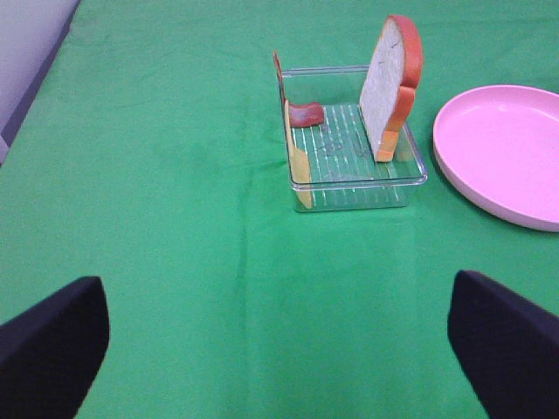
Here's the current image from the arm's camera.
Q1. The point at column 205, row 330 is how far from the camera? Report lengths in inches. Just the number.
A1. 14.4

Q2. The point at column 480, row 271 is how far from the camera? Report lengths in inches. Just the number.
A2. 15.9

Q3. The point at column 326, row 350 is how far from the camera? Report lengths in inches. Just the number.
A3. 14.0

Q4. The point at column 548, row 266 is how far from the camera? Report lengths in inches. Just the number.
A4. 16.0

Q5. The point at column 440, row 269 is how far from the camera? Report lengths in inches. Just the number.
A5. 15.9

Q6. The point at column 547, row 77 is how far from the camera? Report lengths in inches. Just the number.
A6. 23.5

